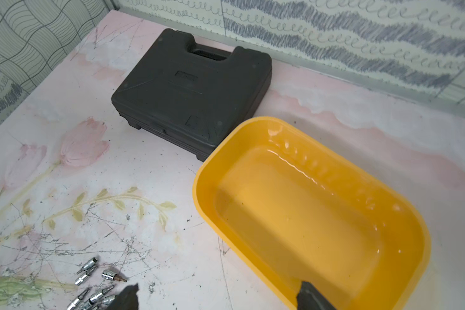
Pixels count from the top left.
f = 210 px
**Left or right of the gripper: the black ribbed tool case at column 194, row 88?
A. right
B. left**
B

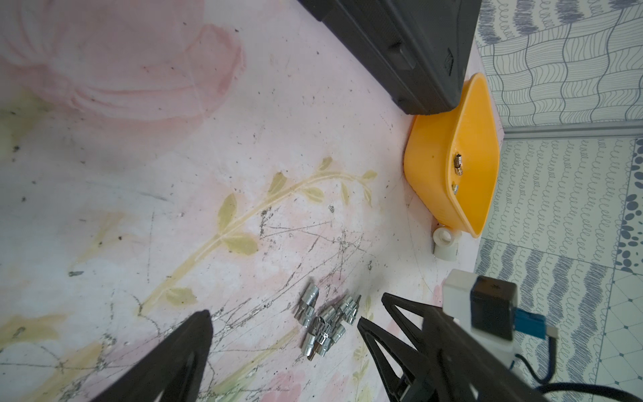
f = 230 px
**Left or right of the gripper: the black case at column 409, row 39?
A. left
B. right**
B

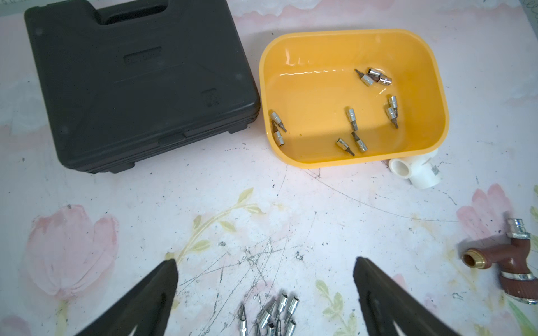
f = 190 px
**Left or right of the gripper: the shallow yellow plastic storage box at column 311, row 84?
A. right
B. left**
A

